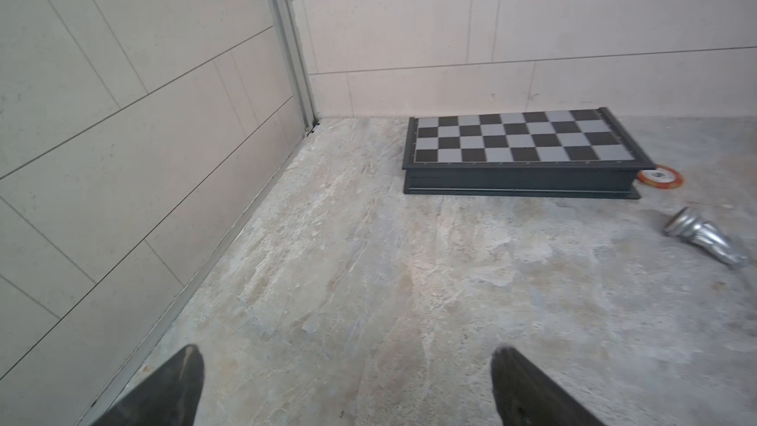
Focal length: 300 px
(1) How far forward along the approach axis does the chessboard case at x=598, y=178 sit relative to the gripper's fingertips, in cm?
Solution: Approximately 22.5cm.
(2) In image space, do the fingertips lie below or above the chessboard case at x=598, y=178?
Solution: The fingertips appear below the chessboard case at x=598, y=178 in the image.
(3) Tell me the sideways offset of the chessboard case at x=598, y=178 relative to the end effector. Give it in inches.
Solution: It's 10.8in right.
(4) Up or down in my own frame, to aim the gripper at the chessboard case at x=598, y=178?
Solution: Go down.
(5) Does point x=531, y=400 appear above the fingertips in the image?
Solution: No.
